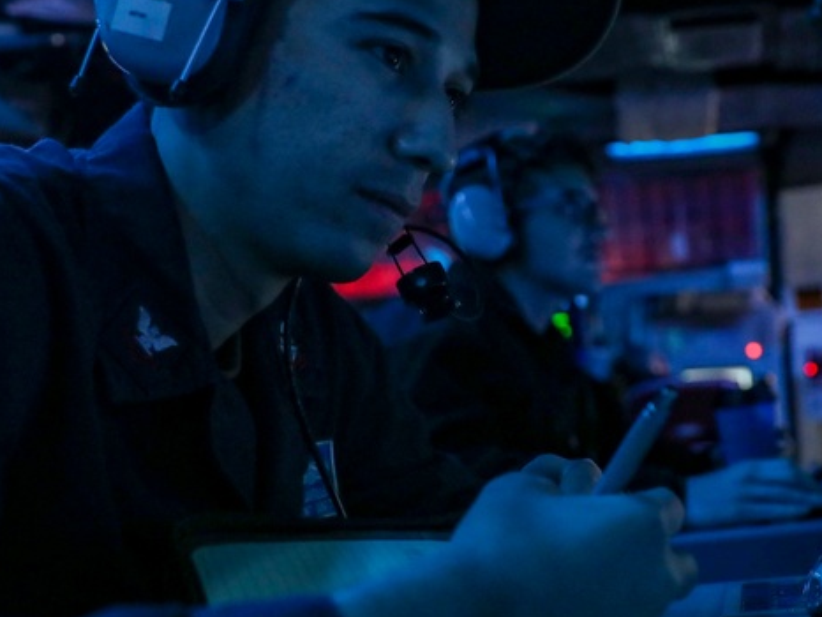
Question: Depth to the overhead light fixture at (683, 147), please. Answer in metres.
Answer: I'd estimate 3.22 m.

